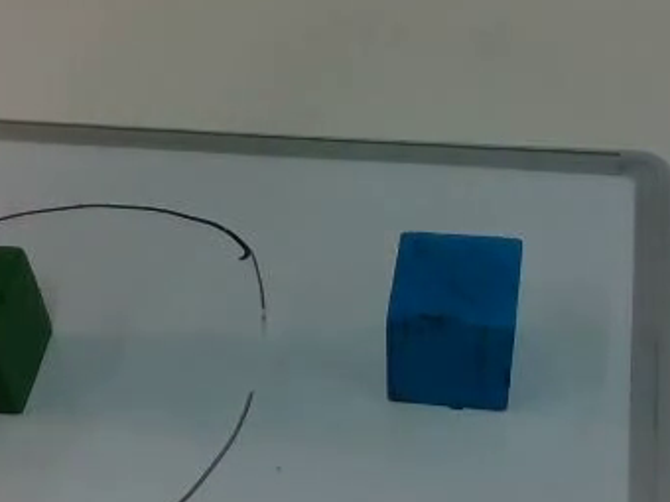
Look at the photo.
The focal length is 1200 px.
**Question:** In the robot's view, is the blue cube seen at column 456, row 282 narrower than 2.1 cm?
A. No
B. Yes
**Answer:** A.

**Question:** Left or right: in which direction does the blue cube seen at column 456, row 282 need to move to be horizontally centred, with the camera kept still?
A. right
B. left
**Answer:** B.

